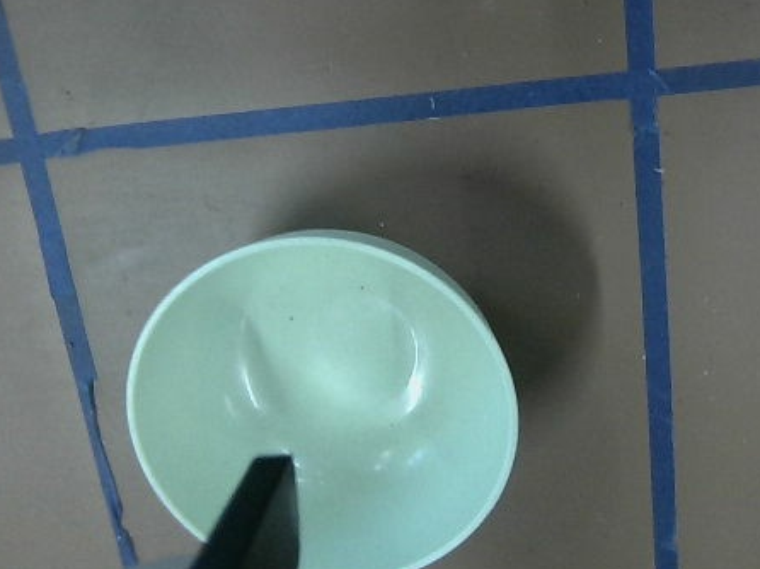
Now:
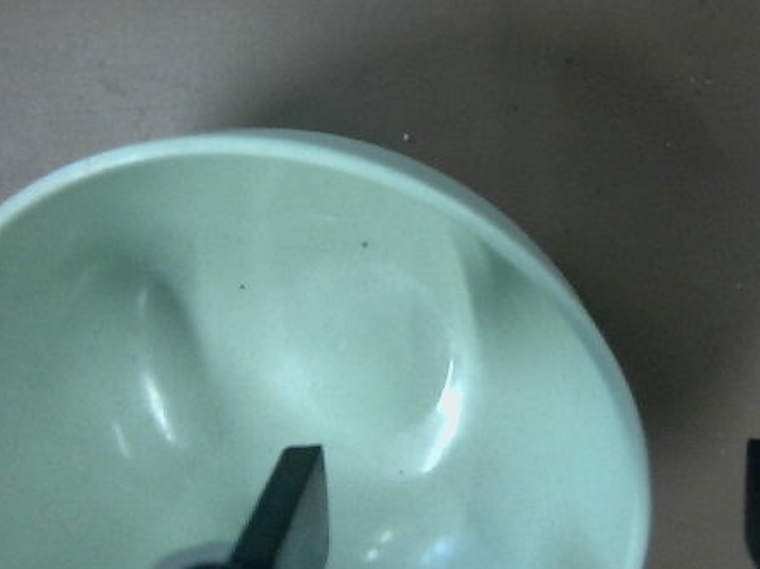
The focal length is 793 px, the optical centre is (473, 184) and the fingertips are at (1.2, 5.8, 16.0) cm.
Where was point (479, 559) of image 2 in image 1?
[437, 464]
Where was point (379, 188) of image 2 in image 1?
[369, 256]
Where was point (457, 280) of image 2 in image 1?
[416, 305]
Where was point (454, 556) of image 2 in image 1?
[423, 463]
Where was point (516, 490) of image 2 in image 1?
[455, 420]
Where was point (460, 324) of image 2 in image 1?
[420, 330]
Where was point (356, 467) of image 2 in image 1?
[364, 420]
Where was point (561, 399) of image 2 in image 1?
[474, 364]
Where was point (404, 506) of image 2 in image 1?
[394, 439]
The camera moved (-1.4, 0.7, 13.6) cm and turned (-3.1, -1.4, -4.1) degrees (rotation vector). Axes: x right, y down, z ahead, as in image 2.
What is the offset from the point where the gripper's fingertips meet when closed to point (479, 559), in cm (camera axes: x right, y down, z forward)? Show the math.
In image 1: (437, 464)
Lens distortion: small
Corrected for the turn = (437, 464) rotated by (3.1, 1.4, 4.1) degrees = (439, 414)
Parallax in y = 414 - 559 = -145 px
Pixels from centre = 414 - 184 = 230 px
Depth = (focal length × move down - pixels from centre × move ahead) / parallax = (793 × 0.7 - 230 × 13.6) / (-145) = (555.1 - 3128) / (-145) = -2572.9 / (-145) = 17.7 cm
Right of the camera = (x - centre x) × depth / focal length = (479 - 473) × 17.7 / 793 = 0.1 cm
Down from the camera = (y - centre y) × depth / focal length = (559 - 184) × 17.7 / 793 = 8.4 cm
From the fingertips = (right, down, depth) - fingertips = (0.1, 8.4, 17.7) - (1.2, 5.8, 16.0) = (-1.1, 2.6, 1.7) cm
Would the fingertips close on that exact spot? no
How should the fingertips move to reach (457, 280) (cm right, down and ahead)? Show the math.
In image 1: (416, 305)
Lens distortion: small, but the point shifts too little to triangulate reliably
Depth by eye ≈ 17.8 cm
Right of the camera = (x - centre x) × depth / focal length = (457 - 473) × 17.8 / 793 = -0.4 cm
Down from the camera = (y - centre y) × depth / focal length = (280 - 184) × 17.8 / 793 = 2.2 cm
From the fingertips = (right, down, depth) - fingertips = (-0.4, 2.2, 17.8) - (1.2, 5.8, 16.0) = (-1.6, -3.6, 1.8) cm
Would the fingertips close on that exact spot? no
